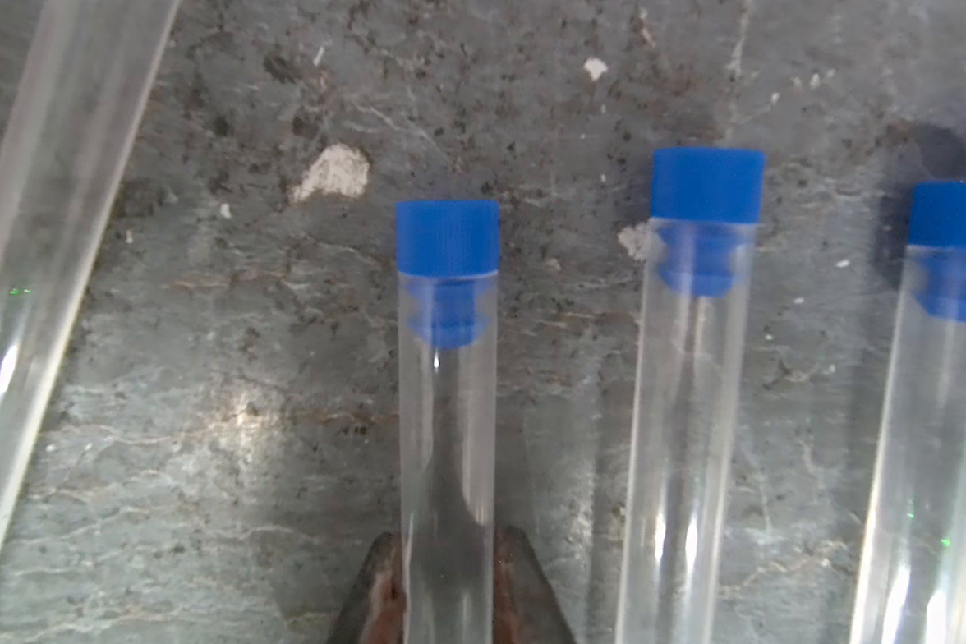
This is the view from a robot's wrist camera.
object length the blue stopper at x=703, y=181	1.6 cm.
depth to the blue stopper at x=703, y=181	8.0 cm.
